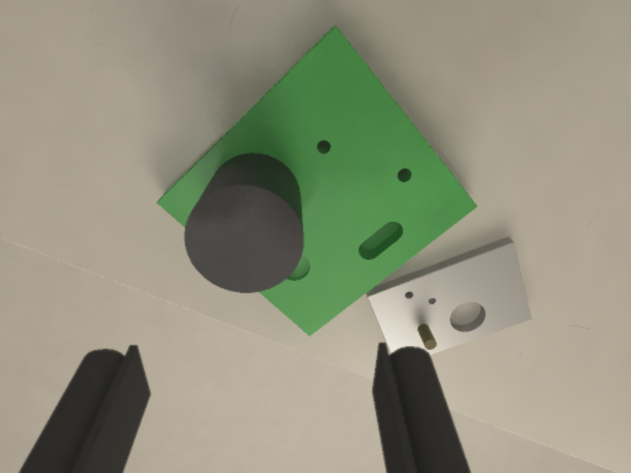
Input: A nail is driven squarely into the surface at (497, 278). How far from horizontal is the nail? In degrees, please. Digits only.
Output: 90
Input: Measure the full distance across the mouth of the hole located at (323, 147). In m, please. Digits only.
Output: 0.008
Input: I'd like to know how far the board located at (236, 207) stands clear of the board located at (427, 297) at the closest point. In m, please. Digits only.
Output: 0.007
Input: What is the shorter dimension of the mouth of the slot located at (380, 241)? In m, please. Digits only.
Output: 0.014
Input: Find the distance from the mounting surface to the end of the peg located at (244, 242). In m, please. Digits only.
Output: 0.061
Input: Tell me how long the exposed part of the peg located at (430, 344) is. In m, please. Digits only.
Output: 0.017
